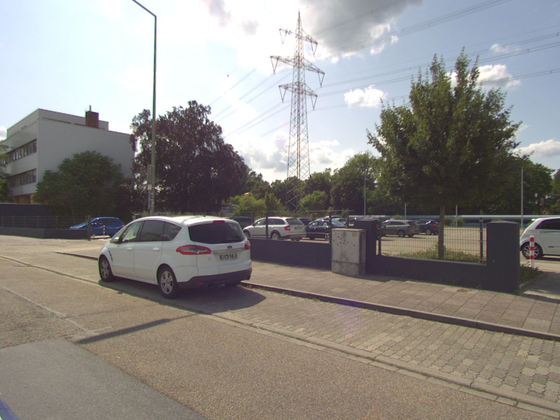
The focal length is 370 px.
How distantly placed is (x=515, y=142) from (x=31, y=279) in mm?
12768

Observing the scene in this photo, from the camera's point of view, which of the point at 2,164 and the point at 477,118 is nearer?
the point at 477,118

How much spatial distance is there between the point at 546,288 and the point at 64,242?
24.3m

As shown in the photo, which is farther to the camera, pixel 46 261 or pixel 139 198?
pixel 139 198

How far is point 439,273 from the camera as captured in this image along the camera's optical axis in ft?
25.1

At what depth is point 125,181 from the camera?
43721 mm

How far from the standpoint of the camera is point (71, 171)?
4084 cm

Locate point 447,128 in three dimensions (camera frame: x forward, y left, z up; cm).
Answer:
(968, -441, 207)

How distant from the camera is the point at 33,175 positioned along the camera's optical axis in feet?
139

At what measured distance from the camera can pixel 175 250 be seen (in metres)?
6.99

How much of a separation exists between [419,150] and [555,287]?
458cm

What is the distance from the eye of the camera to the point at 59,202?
3862cm

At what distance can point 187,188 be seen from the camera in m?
39.7

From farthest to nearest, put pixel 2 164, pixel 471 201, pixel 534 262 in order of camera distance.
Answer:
1. pixel 2 164
2. pixel 534 262
3. pixel 471 201

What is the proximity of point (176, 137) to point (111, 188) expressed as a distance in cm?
1304

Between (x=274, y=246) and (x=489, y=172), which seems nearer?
(x=489, y=172)

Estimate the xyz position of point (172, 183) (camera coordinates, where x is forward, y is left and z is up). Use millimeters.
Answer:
(41960, 12399, 2967)

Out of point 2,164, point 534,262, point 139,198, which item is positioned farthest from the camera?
point 2,164

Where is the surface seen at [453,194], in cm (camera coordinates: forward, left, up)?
(993, -467, 42)

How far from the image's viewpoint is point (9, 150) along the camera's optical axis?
4995 cm

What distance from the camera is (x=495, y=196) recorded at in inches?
409

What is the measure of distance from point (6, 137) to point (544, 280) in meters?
68.1

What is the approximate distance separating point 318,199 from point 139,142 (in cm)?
3637
